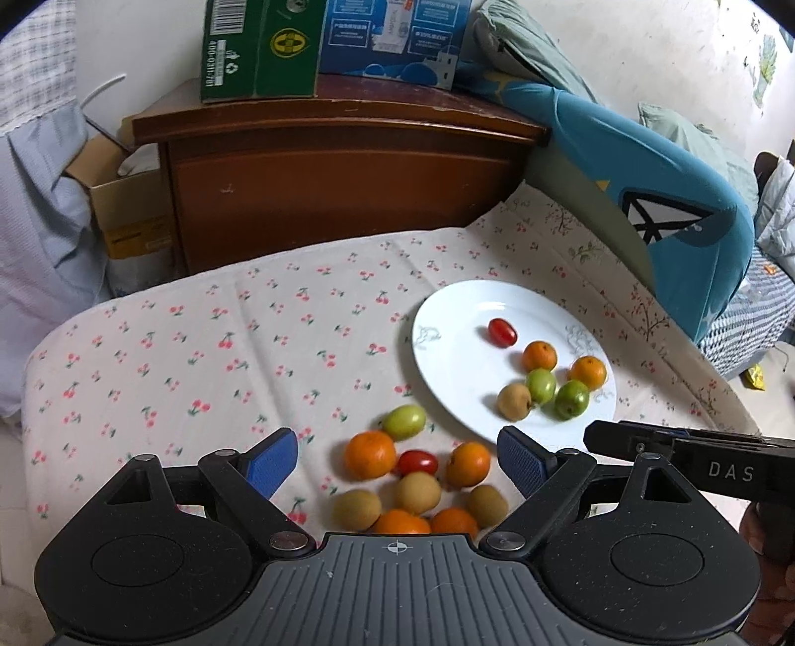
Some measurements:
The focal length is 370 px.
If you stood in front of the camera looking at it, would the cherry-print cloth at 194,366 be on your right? yes
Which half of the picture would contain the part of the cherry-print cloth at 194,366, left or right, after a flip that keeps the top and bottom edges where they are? right
